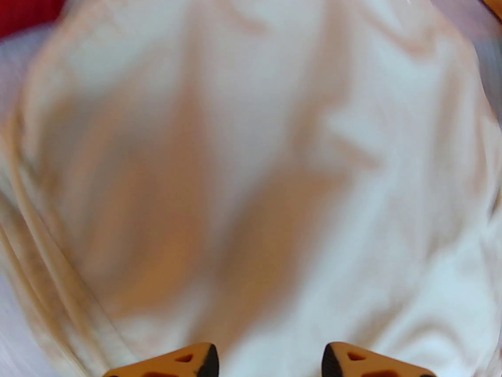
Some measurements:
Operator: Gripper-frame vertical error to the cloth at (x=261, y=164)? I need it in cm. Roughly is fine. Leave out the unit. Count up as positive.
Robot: 3
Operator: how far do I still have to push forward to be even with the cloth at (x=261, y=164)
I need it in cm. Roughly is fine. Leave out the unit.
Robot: 9
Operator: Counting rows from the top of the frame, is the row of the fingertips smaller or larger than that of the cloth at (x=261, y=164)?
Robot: larger
